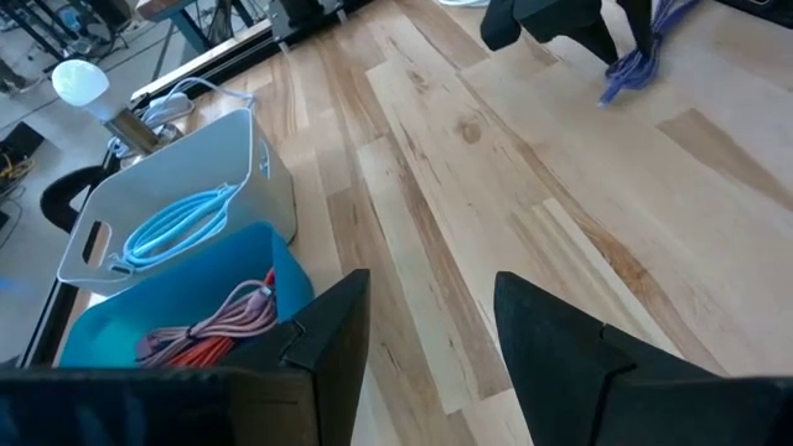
what's the side-to-side gap from the fingers to the blue bin at <177, 297> 20.0 cm left
Please report the left/right offset of the white bin at <224, 155> from the gripper. 20.6 cm left
How far ahead of the fingertips, in the direction they point, is the blue bin at <177, 297>? 20.1 cm
Compute the distance along the gripper's forward axis from the finger tips to the white bin at <224, 155>. 34.8 cm
